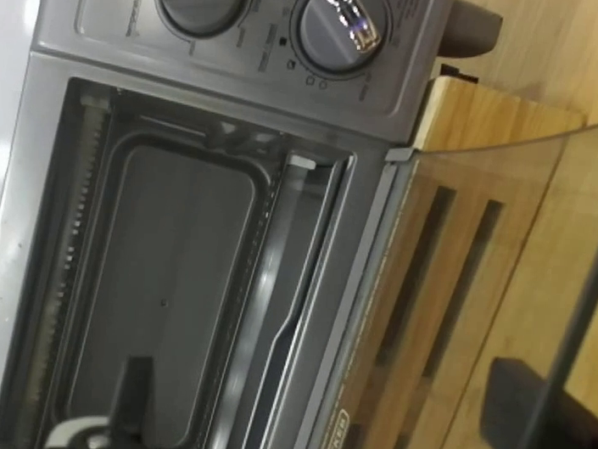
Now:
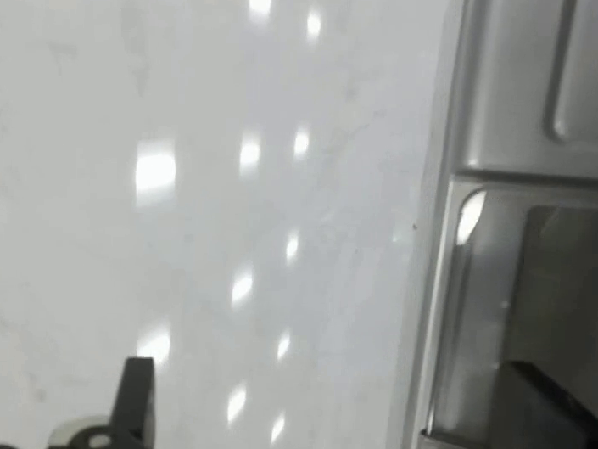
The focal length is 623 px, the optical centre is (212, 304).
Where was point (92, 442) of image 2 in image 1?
on the gripper
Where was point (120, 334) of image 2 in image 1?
out of view
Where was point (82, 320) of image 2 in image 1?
out of view
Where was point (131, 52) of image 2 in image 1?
out of view
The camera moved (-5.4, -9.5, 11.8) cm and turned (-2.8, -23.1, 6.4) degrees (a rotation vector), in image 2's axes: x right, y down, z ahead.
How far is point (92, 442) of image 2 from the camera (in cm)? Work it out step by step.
Same point in image 1: it moves with the camera, so can't triangulate
Depth by eye ≈ 11.4 cm
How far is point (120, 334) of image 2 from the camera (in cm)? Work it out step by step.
Same point in image 1: out of view, so can't triangulate
Depth by eye ≈ 57.5 cm
